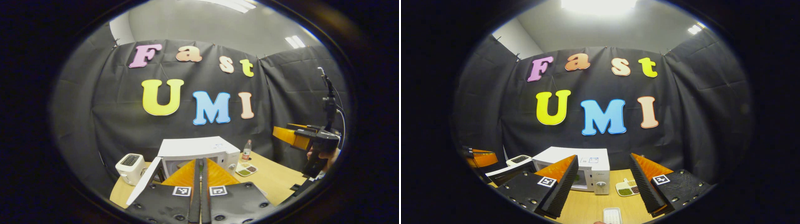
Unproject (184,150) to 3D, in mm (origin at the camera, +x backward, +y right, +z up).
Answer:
(-488, -83, -218)

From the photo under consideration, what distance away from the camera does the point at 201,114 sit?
2.814ft

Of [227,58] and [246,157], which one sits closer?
[246,157]

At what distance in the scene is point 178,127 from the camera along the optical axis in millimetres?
779

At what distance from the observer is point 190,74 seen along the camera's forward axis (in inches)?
33.25

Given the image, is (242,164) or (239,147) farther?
(239,147)

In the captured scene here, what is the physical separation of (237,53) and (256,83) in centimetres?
51.8

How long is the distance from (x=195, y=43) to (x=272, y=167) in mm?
1579

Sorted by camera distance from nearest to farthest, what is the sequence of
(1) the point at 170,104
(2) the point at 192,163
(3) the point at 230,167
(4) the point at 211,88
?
1. (2) the point at 192,163
2. (3) the point at 230,167
3. (1) the point at 170,104
4. (4) the point at 211,88

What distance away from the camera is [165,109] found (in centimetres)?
74.8

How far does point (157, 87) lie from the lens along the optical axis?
736 mm

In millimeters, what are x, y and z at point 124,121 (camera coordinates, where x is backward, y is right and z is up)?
(-617, -582, -66)

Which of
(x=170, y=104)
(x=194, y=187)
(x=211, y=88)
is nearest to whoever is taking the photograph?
(x=194, y=187)

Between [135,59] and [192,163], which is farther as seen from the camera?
[135,59]

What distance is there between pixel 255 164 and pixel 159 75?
1185 mm

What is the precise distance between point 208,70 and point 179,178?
993 millimetres

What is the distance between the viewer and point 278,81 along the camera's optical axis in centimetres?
85.2

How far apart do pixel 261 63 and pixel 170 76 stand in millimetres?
1290

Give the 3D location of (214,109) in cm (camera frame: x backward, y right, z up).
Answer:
(-89.6, 13.7, 5.1)

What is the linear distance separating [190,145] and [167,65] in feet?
2.57

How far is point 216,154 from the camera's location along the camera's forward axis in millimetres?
473

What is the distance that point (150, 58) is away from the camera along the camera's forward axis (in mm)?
734

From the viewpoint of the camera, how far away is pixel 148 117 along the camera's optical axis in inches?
27.36
